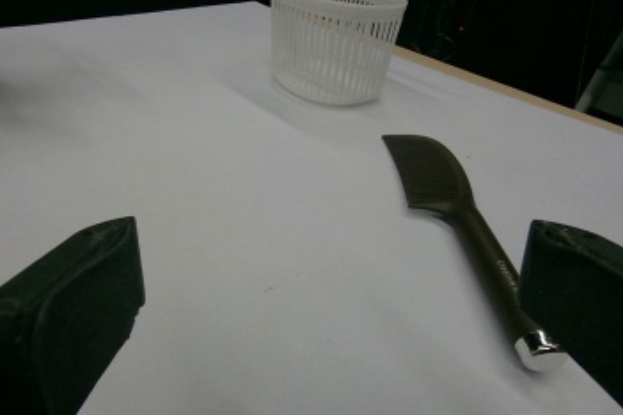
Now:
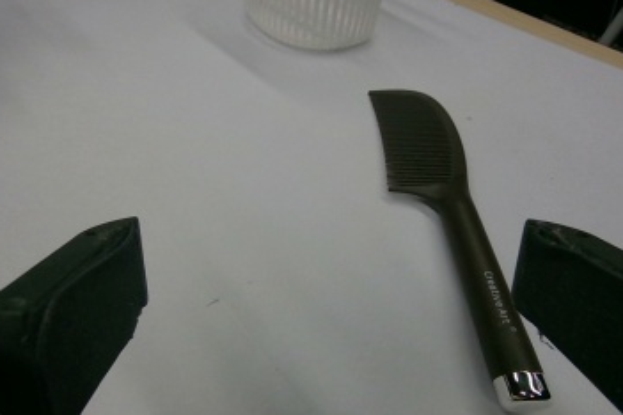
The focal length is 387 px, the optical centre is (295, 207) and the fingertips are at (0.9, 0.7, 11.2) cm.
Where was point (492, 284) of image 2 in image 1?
[505, 270]
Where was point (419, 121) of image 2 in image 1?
[428, 156]
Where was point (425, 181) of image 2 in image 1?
[438, 199]
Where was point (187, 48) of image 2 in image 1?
[224, 102]
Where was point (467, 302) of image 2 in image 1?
[484, 289]
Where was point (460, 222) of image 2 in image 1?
[472, 229]
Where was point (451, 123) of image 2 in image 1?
[454, 158]
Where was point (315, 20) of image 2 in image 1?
[332, 83]
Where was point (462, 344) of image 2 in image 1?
[483, 322]
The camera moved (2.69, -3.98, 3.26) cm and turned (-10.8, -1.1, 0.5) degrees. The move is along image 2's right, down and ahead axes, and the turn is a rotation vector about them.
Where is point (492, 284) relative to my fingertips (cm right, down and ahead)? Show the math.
In image 1: (505, 270)
Lens distortion: small
Without the rotation = (505, 270) rotated by (10.8, 1.1, -0.5) degrees = (512, 195)
Disparity in y = 195 - 284 = -89 px
Pixels from centre = 195 - 207 = -12 px
Depth = (focal length * move down - pixels from centre * move ahead) / disparity = (387 * (-3.98) - (-12) * 3.26) / (-89) = (-1540.26 - (-39.12)) / (-89) = -1501.14 / (-89) = 16.9 cm
Right of the camera = (x - centre x) * depth / focal length = (492 - 295) * 16.9 / 387 = 8.6 cm
Down from the camera = (y - centre y) * depth / focal length = (284 - 207) * 16.9 / 387 = 3.4 cm
From the fingertips = (right, down, depth) - fingertips = (8.6, 3.4, 16.9) - (0.9, 0.7, 11.2) = (7.7, 2.7, 5.7) cm
If I closed now, would that point be between the fingertips? no
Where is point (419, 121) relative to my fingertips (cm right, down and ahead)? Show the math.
In image 1: (428, 156)
Lens distortion: small
Without the rotation = (428, 156) rotated by (10.8, 1.1, -0.5) degrees = (442, 77)
Disparity in y = 77 - 121 = -44 px
Pixels from centre = 77 - 207 = -130 px
Depth = (focal length * move down - pixels from centre * move ahead) / disparity = (387 * (-3.98) - (-130) * 3.26) / (-44) = (-1540.26 - (-423.8)) / (-44) = -1116.46 / (-44) = 25.4 cm
Right of the camera = (x - centre x) * depth / focal length = (419 - 295) * 25.4 / 387 = 8.1 cm
Down from the camera = (y - centre y) * depth / focal length = (121 - 207) * 25.4 / 387 = -5.6 cm
From the fingertips = (right, down, depth) - fingertips = (8.1, -5.6, 25.4) - (0.9, 0.7, 11.2) = (7.2, -6.3, 14.2) cm
If I closed now, would that point be between the fingertips? no
